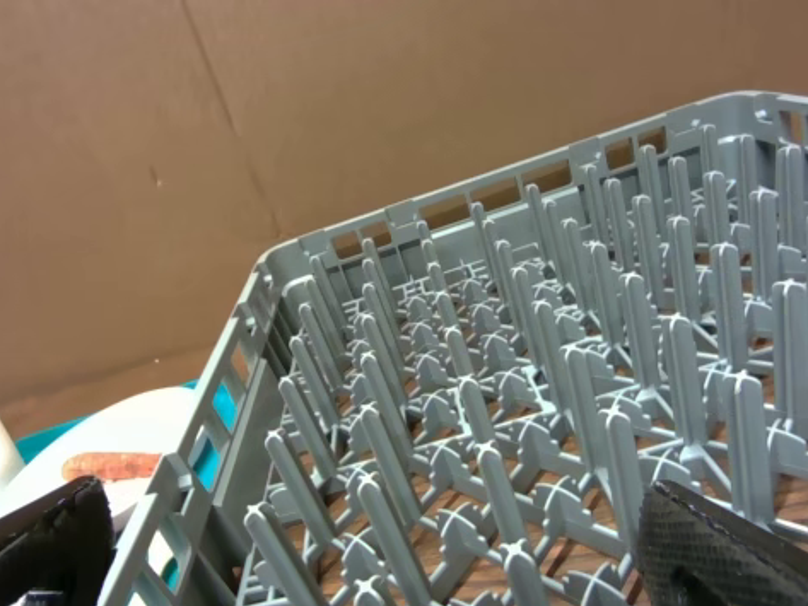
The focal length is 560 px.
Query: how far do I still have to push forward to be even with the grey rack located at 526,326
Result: About 299 mm.
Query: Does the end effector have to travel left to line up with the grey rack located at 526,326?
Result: No.
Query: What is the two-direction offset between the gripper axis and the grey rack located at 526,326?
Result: 113 mm to the right; 115 mm down.
